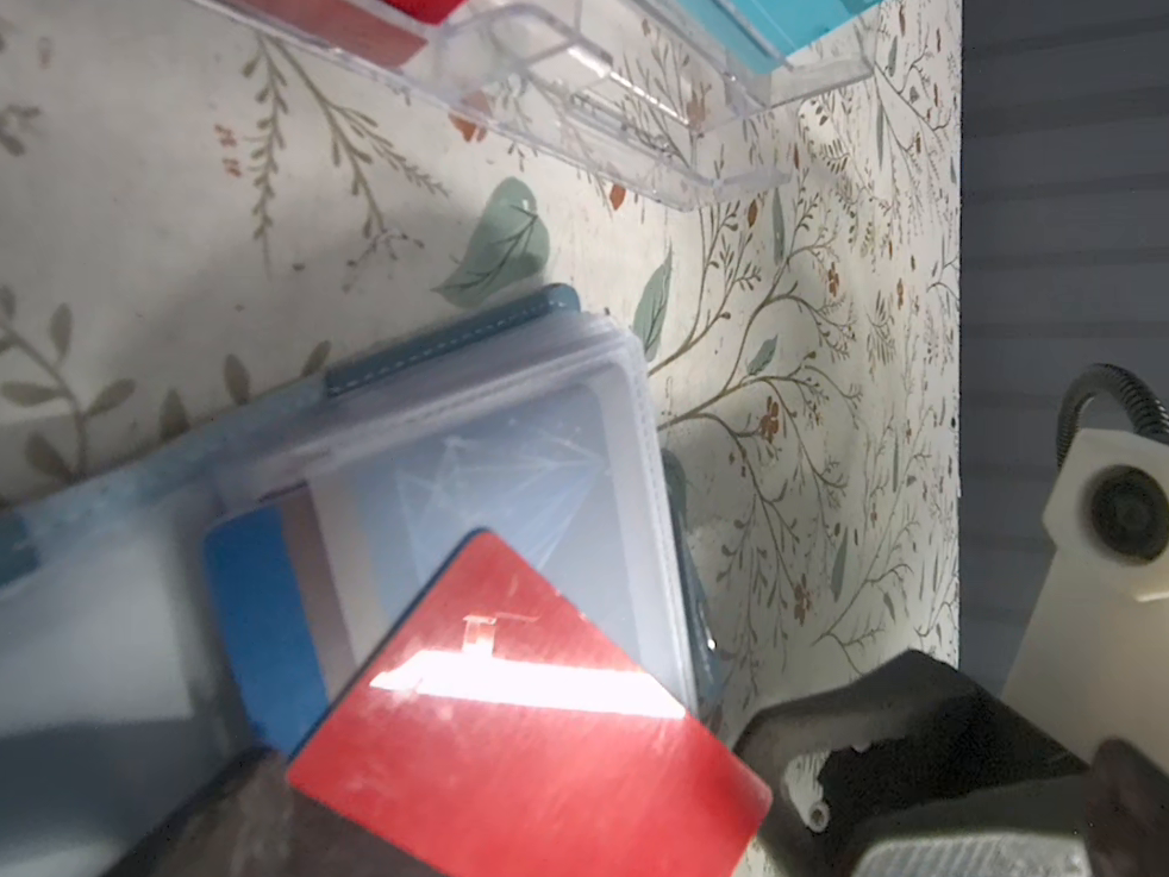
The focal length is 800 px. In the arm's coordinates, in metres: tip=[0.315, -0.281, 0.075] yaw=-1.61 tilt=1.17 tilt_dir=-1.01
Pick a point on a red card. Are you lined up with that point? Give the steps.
Red card: at (526, 814)
Spot straight below the gripper: (446, 741)
Error right in the picture ≈ 0.014 m
Error up in the picture ≈ -0.014 m
Picture right, in the arm's axes = (cos(yaw), sin(yaw)) = (cos(-1.61), sin(-1.61)) = (-0.039, -0.999)
Picture up, in the arm's axes = (-sin(yaw), cos(yaw)) = (0.999, -0.039)
Move = error right × picture right + error up × picture up = 0.014 × (-0.039, -0.999) + (-0.014) × (0.999, -0.039) = (-0.015, -0.013) m
New position = tip + move = (0.315, -0.281) + (-0.015, -0.013) = (0.300, -0.294) m
Distance to move = √((-0.015)² + (-0.013)²) = 0.01985 m
Lined up (within 0.02 m)? 0.01985 < 0.02, so yes
